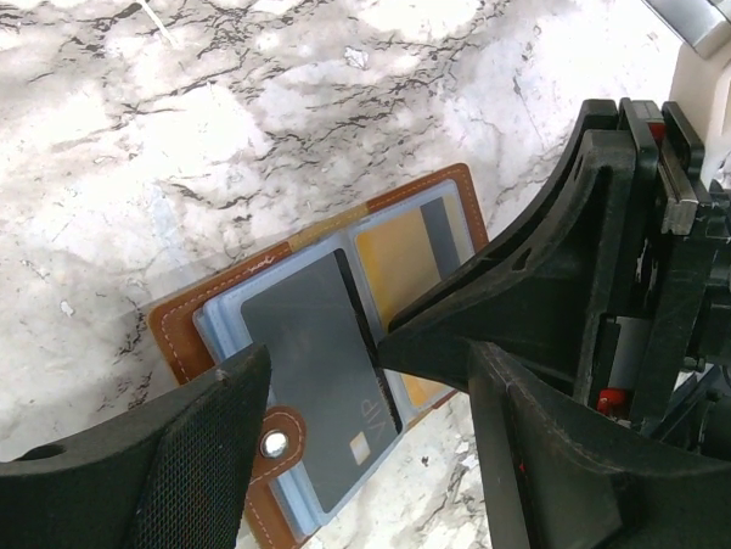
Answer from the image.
<question>what's the gap in depth from the point at (726, 233) to the point at (296, 54)
Round it. Tell me briefly.</question>
<answer>I'd say 8 cm.</answer>
<question>what's the gap in depth from the point at (198, 541) to the point at (322, 179)
Round it. Tell me briefly.</question>
<answer>I'd say 12 cm.</answer>
<question>what's the gap in depth from the point at (39, 74) to the point at (327, 463)
Round it. Tell me briefly.</question>
<answer>I'd say 3 cm.</answer>
